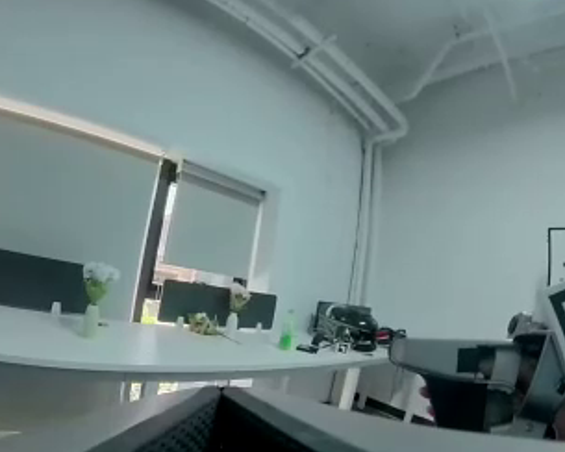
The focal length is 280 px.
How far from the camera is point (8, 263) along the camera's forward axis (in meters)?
0.806

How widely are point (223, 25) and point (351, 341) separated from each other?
2256mm

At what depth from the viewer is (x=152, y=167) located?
1483mm

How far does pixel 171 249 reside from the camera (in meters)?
1.552

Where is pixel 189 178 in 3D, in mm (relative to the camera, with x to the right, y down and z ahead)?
(-572, -307, 1683)

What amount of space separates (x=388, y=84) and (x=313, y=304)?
2.342 meters

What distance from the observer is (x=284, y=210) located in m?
2.002

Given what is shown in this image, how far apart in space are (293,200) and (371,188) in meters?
1.098

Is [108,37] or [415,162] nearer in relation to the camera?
[108,37]

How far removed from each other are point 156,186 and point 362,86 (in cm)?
195.0

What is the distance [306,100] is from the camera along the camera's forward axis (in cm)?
231.7

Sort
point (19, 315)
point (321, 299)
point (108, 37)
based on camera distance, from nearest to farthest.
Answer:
point (19, 315), point (108, 37), point (321, 299)

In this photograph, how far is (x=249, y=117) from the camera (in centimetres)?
185.9

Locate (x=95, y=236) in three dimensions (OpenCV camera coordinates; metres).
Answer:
(-0.952, 0.038, 1.225)

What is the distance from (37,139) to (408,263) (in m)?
2.878

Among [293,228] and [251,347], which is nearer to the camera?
[251,347]

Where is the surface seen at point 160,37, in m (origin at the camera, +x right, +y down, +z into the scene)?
(-0.680, -1.171, 1.438)

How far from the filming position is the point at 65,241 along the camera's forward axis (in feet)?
3.651

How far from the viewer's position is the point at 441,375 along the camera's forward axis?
0.636 ft

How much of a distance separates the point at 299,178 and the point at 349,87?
0.896 m

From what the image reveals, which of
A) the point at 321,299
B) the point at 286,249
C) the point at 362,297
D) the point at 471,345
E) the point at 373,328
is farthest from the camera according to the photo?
the point at 362,297

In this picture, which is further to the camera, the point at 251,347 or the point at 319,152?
the point at 319,152

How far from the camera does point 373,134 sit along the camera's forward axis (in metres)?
2.810
